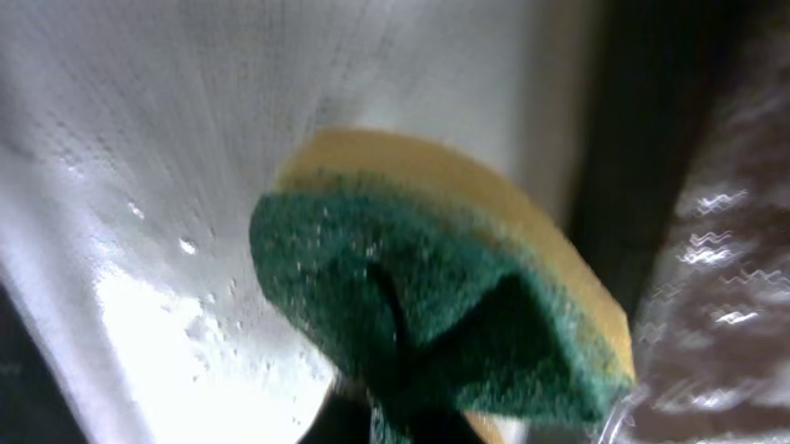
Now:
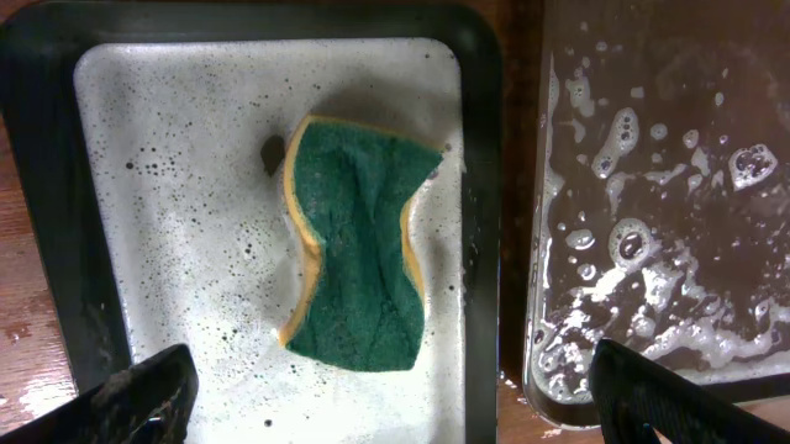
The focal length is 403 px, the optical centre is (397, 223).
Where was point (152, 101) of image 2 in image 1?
[39, 62]
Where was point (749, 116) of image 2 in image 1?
out of view
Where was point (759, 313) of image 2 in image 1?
out of view
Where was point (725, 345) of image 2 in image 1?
out of view
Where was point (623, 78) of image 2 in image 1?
out of view
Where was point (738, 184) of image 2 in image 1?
out of view
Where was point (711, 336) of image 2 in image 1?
out of view
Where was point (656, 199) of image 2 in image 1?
out of view
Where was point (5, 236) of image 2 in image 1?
out of view
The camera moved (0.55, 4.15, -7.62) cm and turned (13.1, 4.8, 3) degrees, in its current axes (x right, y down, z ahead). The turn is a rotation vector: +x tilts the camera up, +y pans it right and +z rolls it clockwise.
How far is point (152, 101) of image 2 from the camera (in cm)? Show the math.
Same point in image 1: (39, 62)
Lens distortion: small
Corrected for the turn = (39, 62) rotated by (-13.1, -4.8, -3) degrees = (-8, 173)
Parallax in x = -8 − 152 = -160 px
Pixels from centre = -8 − 397 = -405 px
Depth = (focal length × move right − pixels from centre × move ahead) ÷ parallax = (403 × 0.55 − (-405) × (-7.62)) ÷ (-160) = (221.65 − 3086.1) ÷ (-160) = -2864.45 ÷ (-160) = 17.9 cm
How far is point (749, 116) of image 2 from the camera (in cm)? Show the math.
Same point in image 1: out of view, so can't triangulate
Depth by eye ≈ 24.2 cm
